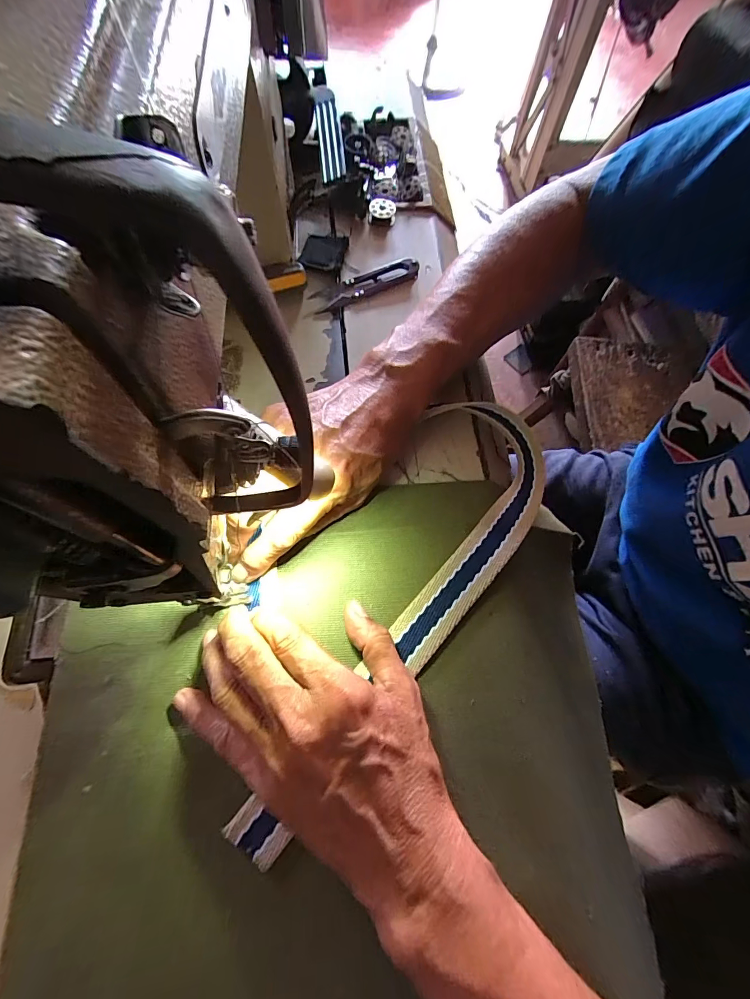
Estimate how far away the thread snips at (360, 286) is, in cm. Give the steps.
Opposite edges: (317, 309), (419, 268)
Physical span: about 9.6 cm
Span in pixels = sqrt((419 - 317)^2 + (309 - 268)^2) = 110 px
Focal length: about 400 px
Distance from the camera = focal length * physical span / span in pixels = 400 * 9.6 / 110 = 34.9 cm
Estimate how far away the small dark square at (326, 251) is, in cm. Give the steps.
Opposite edges: (300, 252), (347, 252)
Physical span: about 4.2 cm
Span in pixels = 347 - 300 = 47 px
Distance from the camera = focal length * physical span / span in pixels = 400 * 4.2 / 47 = 35.7 cm
